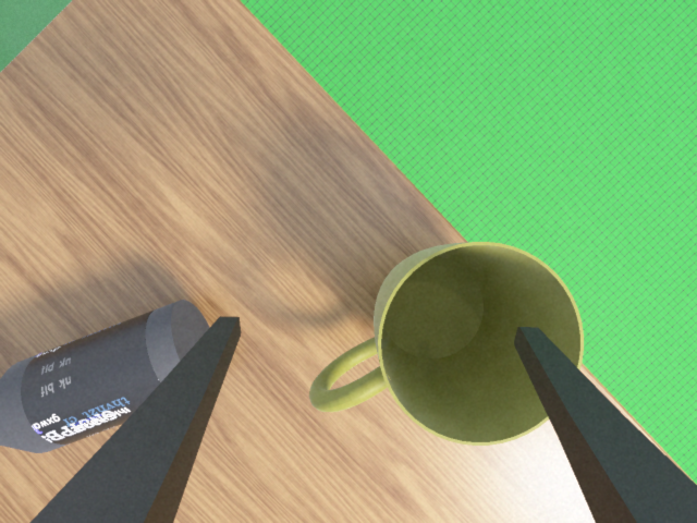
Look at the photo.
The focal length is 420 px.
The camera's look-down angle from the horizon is 88°.
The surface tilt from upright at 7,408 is 76°.
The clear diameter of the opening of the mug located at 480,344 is 81 mm.
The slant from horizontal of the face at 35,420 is 10°.
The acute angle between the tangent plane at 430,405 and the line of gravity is 1°.
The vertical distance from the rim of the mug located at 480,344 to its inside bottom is 103 mm.
